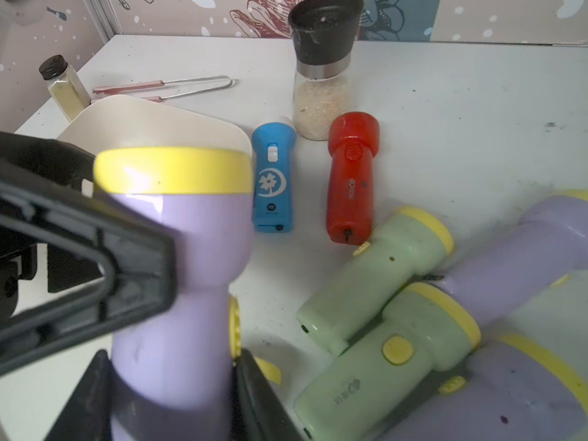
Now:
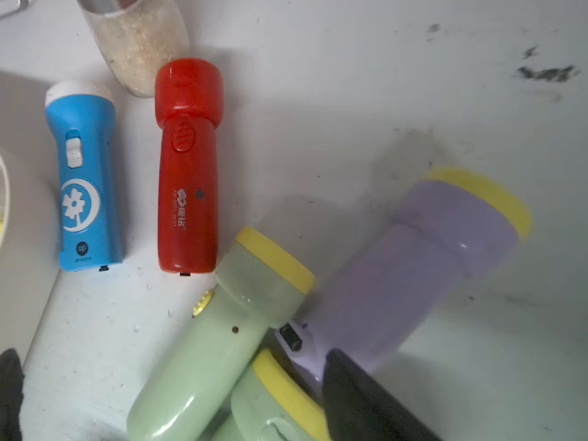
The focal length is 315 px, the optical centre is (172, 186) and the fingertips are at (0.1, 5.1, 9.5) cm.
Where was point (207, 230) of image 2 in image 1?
[367, 208]
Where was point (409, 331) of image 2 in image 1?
[537, 285]
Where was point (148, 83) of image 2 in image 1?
[323, 128]
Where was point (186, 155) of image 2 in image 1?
[356, 162]
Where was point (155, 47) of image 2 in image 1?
[335, 105]
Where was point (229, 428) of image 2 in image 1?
[382, 327]
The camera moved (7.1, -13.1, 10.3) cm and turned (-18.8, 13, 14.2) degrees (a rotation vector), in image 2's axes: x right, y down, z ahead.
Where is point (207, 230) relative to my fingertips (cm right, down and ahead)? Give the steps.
Match in image 1: (367, 208)
Lens distortion: small
With the camera's turn undone = (367, 208) rotated by (18.8, -13, -14.2) degrees = (273, 68)
Parallax in y = 68 − 230 = -162 px
Pixels from centre = 68 − 186 = -118 px
Depth = (focal length × move down − pixels from centre × move ahead) ÷ parallax = (315 × (-13.1) − (-118) × 10.3) ÷ (-162) = (-4126.5 − (-1215.4)) ÷ (-162) = -2911.1 ÷ (-162) = 18.0 cm
Right of the camera ≈ 2.0 cm
Down from the camera ≈ 2.3 cm
From the fingertips = (right, down, depth) − fingertips = (2.0, 2.3, 18.0) − (0.1, 5.1, 9.5) = (1.9, -2.8, 8.5) cm
Between the fingers? no
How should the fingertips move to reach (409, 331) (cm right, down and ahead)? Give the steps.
Match in image 1: (537, 285)
Lens distortion: small
With the camera's turn undone = (537, 285) rotated by (18.8, -13, -14.2) degrees = (401, 105)
Parallax in y = 105 − 331 = -226 px
Pixels from centre = 105 − 186 = -81 px
Depth = (focal length × move down − pixels from centre × move ahead) ÷ parallax = (315 × (-13.1) − (-81) × 10.3) ÷ (-226) = (-4126.5 − (-834.3)) ÷ (-226) = -3292.2 ÷ (-226) = 14.6 cm
Right of the camera ≈ 11.0 cm
Down from the camera ≈ 6.3 cm
From the fingertips = (right, down, depth) − fingertips = (11.0, 6.3, 14.6) − (0.1, 5.1, 9.5) = (10.9, 1.2, 5.1) cm
Between the fingers? no
